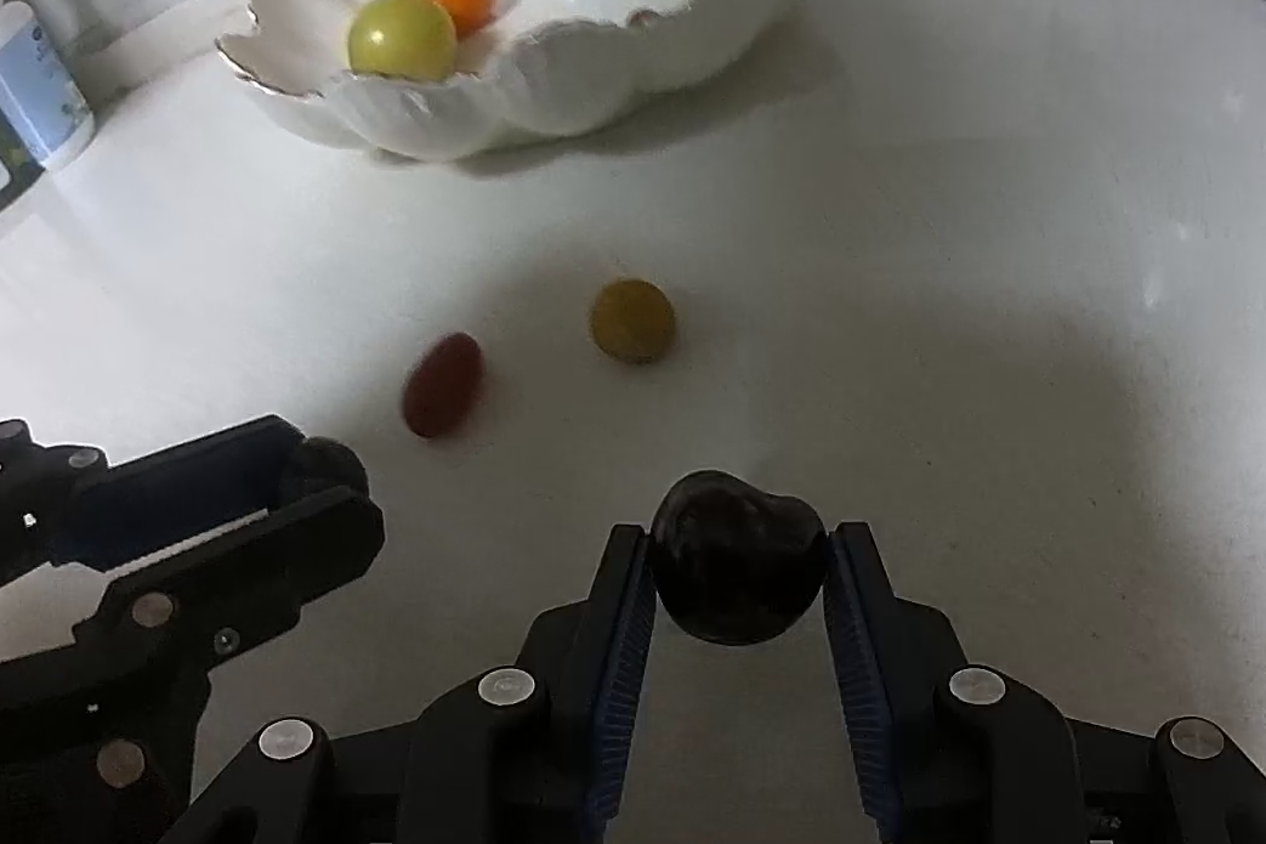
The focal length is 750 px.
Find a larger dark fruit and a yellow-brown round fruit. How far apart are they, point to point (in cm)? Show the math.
Larger dark fruit: pixel (737, 558), depth ~ 10.9 cm
Yellow-brown round fruit: pixel (629, 316), depth ~ 19.4 cm
Difference in the image plane ~ 4.8 cm
Depth difference = 19.4 - 10.9 = 8.5 cm
Total distance = sqrt(difference in the image plane**2 + depth difference**2) = sqrt(4.8**2 + 8.5**2) = 9.8 cm
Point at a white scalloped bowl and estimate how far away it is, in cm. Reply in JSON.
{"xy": [602, 26], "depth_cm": 19.4}
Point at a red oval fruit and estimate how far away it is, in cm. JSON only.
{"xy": [440, 392], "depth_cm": 19.2}
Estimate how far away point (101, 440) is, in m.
0.212
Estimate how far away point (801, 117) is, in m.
0.265
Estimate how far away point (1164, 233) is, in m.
0.214
